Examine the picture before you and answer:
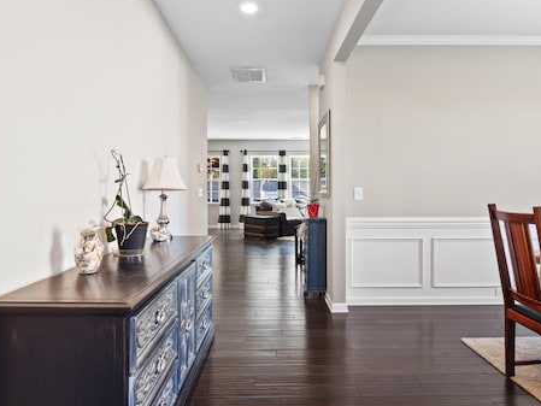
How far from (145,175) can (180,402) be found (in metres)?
1.65

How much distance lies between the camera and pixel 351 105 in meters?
4.35

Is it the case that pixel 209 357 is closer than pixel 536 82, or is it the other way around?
pixel 209 357

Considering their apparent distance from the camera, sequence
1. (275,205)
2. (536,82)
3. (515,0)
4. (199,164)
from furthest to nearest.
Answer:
(275,205)
(199,164)
(536,82)
(515,0)

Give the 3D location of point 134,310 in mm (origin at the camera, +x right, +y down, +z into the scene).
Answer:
(-454, 358, 1432)

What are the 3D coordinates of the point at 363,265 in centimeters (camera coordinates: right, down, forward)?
(94, 64, 432)

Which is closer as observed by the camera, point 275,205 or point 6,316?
point 6,316

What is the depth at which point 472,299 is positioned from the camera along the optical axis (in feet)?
14.1

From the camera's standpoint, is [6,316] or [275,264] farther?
[275,264]

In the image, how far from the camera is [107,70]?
2404 millimetres

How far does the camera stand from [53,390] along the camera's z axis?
136 centimetres

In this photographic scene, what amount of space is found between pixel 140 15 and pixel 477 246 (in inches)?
146

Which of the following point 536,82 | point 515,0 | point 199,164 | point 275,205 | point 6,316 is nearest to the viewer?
point 6,316

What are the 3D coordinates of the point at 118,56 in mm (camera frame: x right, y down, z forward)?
(-909, -881, 2577)

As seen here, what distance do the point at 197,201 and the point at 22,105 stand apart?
372 centimetres

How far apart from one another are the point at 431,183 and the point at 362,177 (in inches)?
28.2

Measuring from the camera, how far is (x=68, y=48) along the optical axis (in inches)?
75.6

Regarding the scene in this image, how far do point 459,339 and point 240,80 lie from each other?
4005 millimetres

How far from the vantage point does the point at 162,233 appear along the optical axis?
3.06 metres

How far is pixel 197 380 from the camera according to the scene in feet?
8.40

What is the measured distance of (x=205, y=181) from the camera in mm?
5953

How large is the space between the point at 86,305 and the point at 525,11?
416 centimetres

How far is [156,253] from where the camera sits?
2.47 m
